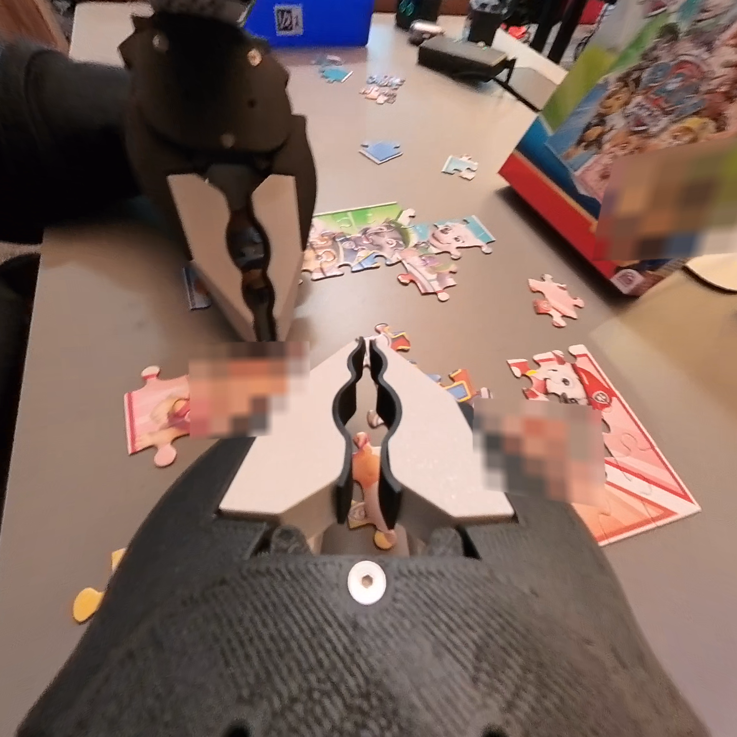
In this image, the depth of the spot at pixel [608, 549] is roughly 6.4 in.
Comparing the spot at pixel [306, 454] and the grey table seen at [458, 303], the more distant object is the grey table seen at [458, 303].
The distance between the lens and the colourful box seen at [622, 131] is 9.3 in.
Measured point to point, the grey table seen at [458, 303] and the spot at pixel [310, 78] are 16.8 in apart.
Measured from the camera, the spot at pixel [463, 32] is 22.5 in away.
